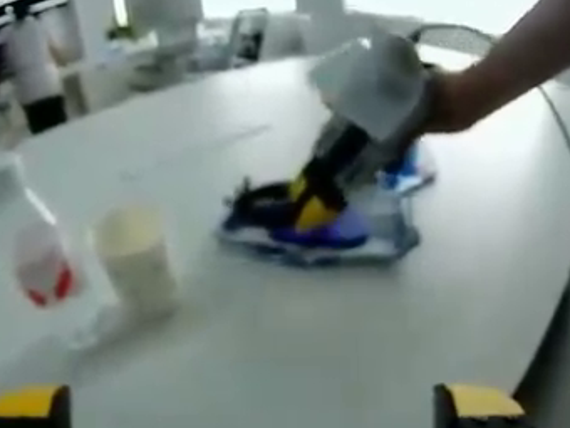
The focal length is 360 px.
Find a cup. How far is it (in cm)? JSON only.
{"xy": [126, 239], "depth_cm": 30.1}
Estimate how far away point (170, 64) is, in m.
2.621
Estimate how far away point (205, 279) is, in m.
0.349
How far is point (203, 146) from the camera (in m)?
0.626
